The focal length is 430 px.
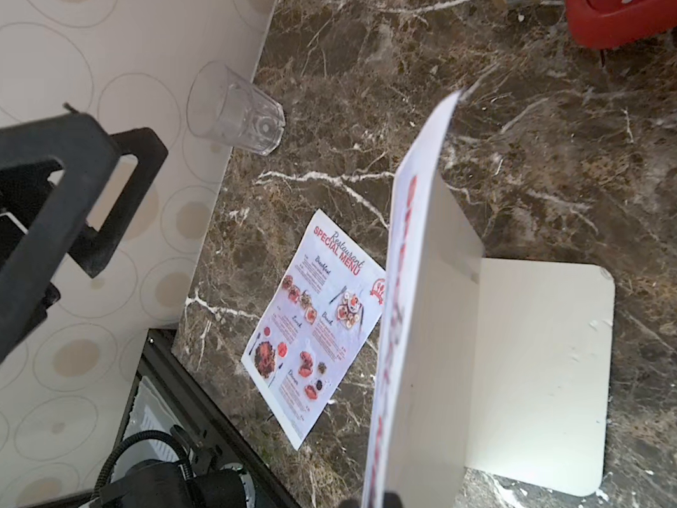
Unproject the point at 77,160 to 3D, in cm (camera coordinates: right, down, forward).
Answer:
(-7.8, -2.6, 13.6)

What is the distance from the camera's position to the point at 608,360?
0.27 metres

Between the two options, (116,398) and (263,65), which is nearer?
(263,65)

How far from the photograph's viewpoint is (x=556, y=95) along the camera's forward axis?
32.9 cm

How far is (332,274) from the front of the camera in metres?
0.46

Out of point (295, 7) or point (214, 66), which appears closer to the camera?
point (214, 66)

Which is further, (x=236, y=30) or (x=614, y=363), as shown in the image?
(x=236, y=30)

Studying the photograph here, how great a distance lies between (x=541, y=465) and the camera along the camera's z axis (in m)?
0.28

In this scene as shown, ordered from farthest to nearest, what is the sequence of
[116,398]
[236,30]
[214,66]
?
[116,398] > [236,30] > [214,66]

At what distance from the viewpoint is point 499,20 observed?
37.2 cm

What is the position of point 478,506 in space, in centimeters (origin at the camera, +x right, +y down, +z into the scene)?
(11.1, 18.7, 32.3)

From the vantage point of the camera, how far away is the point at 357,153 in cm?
46.1

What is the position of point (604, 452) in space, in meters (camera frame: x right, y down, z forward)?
(0.181, 0.126, 0.272)

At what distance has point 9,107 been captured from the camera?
510mm

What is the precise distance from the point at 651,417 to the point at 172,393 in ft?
1.92

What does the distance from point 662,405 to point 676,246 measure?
96 millimetres

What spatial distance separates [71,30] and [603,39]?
0.55 metres

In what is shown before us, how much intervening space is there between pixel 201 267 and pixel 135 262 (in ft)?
0.35

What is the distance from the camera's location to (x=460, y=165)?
1.235 feet

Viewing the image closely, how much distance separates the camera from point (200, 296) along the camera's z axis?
626mm

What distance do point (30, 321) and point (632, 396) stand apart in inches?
12.81

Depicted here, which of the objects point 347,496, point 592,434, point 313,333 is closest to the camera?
point 592,434

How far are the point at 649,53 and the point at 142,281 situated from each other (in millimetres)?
666
